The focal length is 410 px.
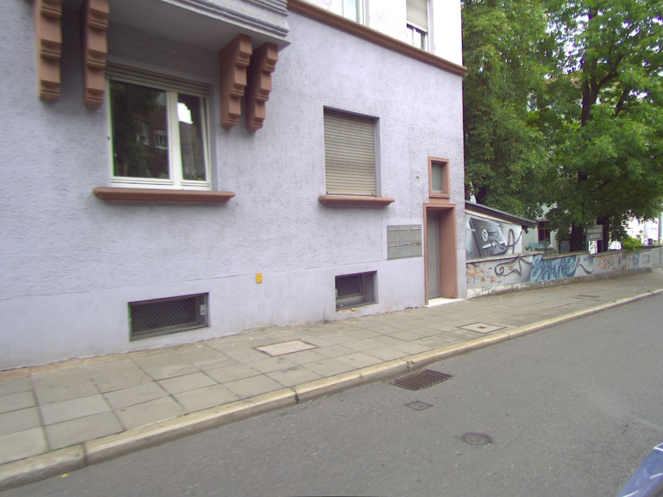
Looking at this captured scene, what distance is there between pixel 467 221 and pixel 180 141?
7.79 metres

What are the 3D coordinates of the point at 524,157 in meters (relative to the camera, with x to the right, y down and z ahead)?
(7.33, -3.33, 15.49)

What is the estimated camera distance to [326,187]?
7620mm

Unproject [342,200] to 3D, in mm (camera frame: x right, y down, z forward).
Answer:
(208, -873, 7703)

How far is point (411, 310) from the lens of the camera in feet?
28.2

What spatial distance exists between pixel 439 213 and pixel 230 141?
5915mm

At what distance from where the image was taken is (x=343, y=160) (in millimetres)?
7999

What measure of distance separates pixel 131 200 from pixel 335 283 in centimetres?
414

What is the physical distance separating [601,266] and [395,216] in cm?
1292

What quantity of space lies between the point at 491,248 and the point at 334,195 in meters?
6.44

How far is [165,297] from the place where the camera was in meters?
6.22

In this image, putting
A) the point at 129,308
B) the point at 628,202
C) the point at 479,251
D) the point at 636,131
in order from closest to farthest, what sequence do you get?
the point at 129,308 < the point at 479,251 < the point at 636,131 < the point at 628,202

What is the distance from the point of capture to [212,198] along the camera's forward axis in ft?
20.5

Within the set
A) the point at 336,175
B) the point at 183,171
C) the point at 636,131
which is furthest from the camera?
the point at 636,131

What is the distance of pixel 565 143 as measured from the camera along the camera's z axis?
51.2 ft

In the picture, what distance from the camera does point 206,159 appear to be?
20.8 ft

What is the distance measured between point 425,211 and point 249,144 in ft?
14.8

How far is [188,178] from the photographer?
20.3 feet

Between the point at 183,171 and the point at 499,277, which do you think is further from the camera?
the point at 499,277

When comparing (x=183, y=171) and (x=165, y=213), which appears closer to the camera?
(x=165, y=213)

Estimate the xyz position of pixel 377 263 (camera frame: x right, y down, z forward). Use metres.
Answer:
(0.95, 0.30, 8.49)

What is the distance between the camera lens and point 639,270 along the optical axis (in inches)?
783

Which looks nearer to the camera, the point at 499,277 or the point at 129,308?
the point at 129,308
